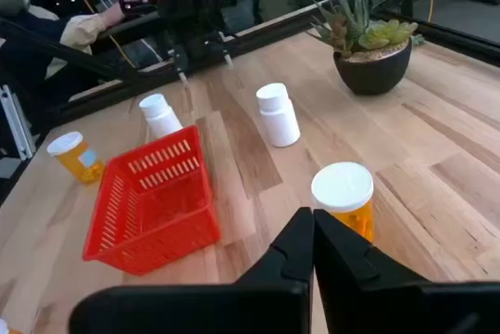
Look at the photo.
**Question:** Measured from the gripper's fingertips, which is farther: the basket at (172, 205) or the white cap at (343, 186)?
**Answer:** The basket

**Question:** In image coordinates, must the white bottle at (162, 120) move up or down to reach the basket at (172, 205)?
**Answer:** Down

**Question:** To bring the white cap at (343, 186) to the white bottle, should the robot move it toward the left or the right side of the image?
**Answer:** Left

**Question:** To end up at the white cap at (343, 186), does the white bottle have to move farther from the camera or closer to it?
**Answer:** Closer

